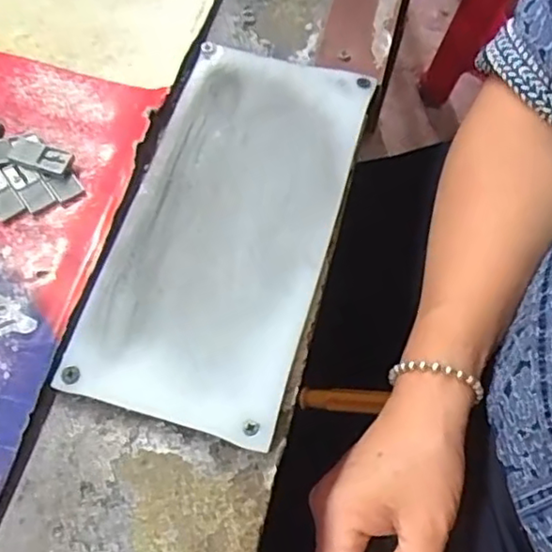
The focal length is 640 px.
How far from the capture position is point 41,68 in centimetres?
35.3

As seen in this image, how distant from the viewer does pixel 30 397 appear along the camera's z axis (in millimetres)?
270

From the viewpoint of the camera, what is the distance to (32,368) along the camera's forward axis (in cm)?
27.8

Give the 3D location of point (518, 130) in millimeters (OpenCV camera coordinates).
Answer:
(137, -82, 362)

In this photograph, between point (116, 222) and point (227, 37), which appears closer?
point (116, 222)

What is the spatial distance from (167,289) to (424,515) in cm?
16.4

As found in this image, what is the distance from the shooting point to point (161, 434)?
10.69 inches

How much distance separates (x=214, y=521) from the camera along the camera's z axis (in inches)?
10.10

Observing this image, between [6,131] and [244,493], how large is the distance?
0.213 metres

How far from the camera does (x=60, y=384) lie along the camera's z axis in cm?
27.3

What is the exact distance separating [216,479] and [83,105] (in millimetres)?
201

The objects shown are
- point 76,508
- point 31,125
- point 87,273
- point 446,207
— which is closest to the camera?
point 76,508

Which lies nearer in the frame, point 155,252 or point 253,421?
point 253,421

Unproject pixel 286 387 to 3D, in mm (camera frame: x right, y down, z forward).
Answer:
(5, 49, 278)

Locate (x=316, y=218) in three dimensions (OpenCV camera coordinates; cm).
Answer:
(2.0, -2.7, 30.6)

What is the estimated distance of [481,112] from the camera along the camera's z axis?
0.383 m

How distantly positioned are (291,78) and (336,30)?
46mm

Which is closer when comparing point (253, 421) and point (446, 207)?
point (253, 421)

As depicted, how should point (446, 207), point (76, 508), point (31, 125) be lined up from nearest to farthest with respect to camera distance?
point (76, 508) < point (31, 125) < point (446, 207)

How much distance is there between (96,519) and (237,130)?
0.631 ft

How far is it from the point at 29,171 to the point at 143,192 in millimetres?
56

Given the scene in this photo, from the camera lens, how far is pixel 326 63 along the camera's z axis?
14.04 inches

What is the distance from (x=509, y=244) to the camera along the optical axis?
0.348 metres
